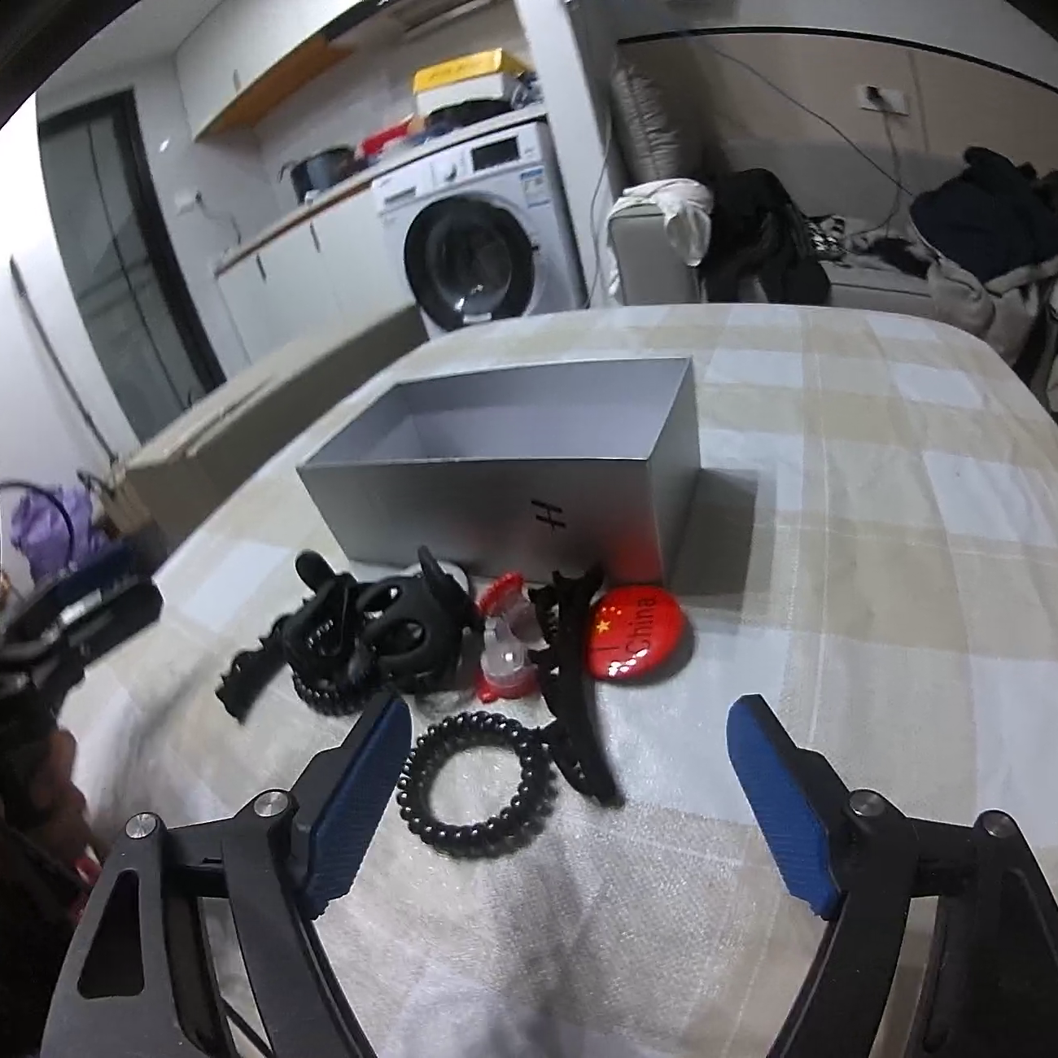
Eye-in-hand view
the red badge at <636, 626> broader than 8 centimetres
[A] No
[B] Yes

A

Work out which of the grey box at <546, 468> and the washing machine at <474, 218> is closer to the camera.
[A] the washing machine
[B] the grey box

B

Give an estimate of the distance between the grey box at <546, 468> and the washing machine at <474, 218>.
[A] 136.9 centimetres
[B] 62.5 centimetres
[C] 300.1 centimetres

A

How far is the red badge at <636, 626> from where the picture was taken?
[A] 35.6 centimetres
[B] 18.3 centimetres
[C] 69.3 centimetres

B

